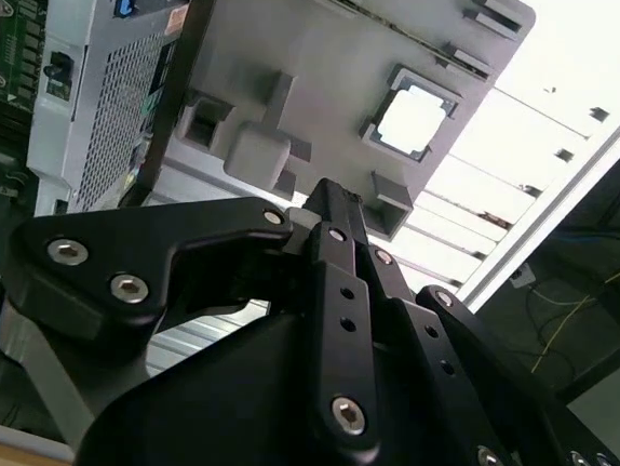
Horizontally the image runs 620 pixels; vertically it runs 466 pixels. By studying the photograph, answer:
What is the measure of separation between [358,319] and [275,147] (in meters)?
0.15

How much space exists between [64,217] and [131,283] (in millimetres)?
20

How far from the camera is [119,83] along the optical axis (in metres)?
0.23

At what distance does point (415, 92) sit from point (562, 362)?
5.720ft

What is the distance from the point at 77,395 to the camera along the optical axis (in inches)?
2.47

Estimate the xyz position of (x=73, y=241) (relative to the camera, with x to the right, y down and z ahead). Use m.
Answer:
(-0.041, 0.002, 0.074)

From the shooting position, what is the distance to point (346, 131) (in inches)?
13.93

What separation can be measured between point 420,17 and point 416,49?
21 mm

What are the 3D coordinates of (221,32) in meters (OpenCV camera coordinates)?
(-0.066, -0.150, 0.315)

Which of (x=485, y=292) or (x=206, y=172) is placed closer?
(x=206, y=172)

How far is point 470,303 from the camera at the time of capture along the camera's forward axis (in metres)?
0.46

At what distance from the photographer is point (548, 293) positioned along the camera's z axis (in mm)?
1483

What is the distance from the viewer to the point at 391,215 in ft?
1.22

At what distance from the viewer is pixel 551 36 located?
12.53 inches

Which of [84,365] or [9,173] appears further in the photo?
[9,173]

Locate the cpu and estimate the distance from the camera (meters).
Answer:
(415, 119), 0.332 meters

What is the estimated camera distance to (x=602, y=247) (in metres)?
1.35

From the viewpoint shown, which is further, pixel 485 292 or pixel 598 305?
pixel 598 305
